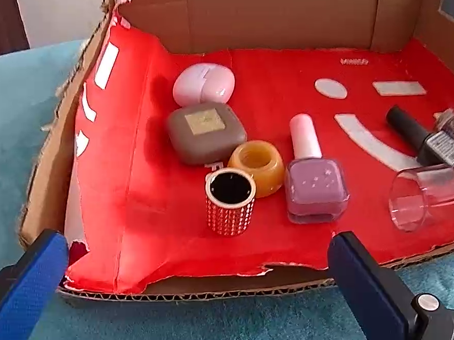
With a gradient filter shading the lower part of the frame, which of the brown compact or the studded red cylinder at (229,206) receives heavier shading? Answer in JSON.

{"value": "the studded red cylinder"}

Which is safer from a crop that removes the bottom part of the photo, the studded red cylinder at (229,206) or the brown compact? Answer in JSON.

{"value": "the brown compact"}

